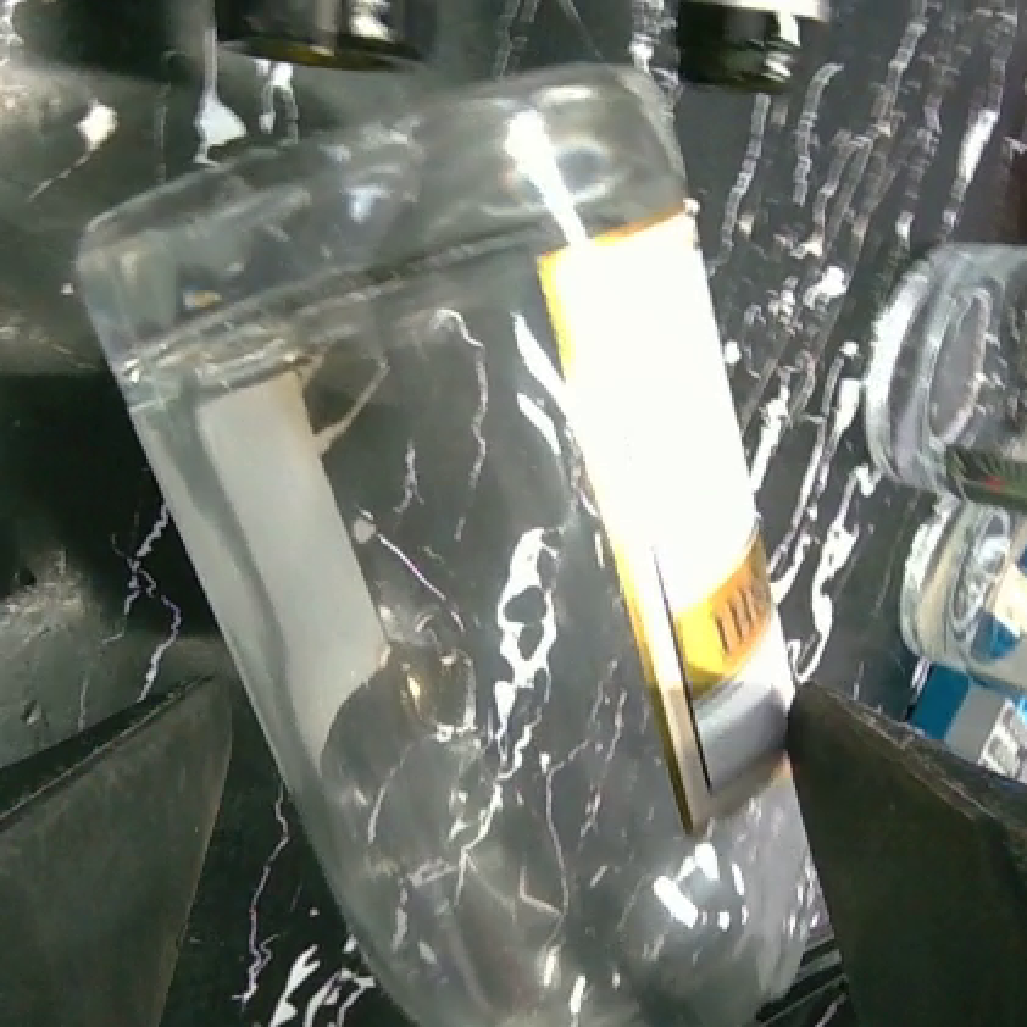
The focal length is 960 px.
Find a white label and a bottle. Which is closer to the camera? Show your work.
White label: pixel (652, 418), depth ≈ 12.3 cm
Bottle: pixel (740, 45), depth ≈ 17.8 cm
Comparison: 12.3 < 17.8
Answer: white label
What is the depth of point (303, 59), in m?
0.130
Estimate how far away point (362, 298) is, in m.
0.111
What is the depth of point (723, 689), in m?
0.138
